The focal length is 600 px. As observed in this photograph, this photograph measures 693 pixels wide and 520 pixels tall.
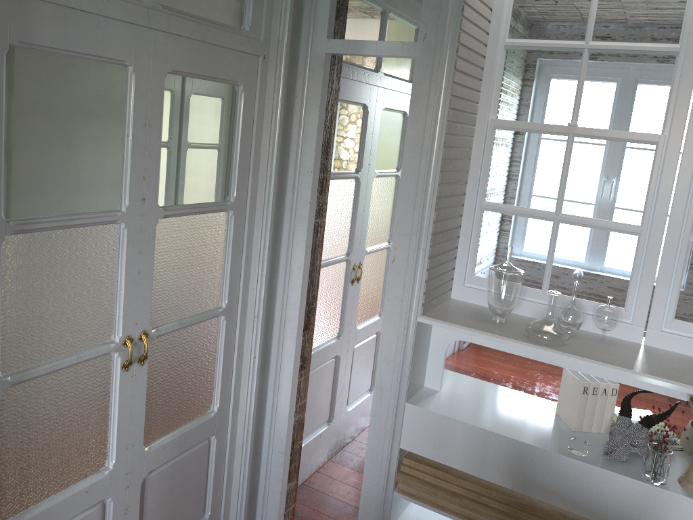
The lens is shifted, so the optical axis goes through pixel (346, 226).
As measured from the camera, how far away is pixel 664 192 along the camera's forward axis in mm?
2094

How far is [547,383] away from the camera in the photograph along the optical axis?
15.9 feet

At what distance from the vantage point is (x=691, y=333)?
210 cm

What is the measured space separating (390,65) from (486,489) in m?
2.13

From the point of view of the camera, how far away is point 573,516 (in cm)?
208

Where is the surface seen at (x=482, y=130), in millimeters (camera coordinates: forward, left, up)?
(2379, -541, 381)

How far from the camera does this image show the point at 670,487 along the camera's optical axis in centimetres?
190

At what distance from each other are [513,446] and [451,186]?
0.95 m

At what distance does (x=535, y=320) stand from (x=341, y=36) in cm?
129

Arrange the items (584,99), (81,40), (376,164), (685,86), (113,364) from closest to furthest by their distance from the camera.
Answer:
(81,40)
(113,364)
(685,86)
(584,99)
(376,164)

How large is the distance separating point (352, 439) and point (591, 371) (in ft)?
6.21

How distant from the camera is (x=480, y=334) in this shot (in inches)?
83.5

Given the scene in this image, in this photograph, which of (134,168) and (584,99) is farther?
(584,99)

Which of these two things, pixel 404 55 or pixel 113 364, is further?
pixel 404 55

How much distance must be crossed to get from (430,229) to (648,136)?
825mm

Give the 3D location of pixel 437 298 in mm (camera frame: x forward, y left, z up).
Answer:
(2354, -358, -282)

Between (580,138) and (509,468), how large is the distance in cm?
123

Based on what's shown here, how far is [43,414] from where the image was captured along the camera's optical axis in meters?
1.69

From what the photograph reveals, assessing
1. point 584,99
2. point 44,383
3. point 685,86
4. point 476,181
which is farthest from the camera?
point 476,181

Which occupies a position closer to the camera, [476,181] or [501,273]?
[501,273]

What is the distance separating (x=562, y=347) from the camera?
6.71 feet

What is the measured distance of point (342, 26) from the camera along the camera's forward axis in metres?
2.31

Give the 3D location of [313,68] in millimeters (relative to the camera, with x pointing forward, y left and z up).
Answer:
(2336, 128, 617)
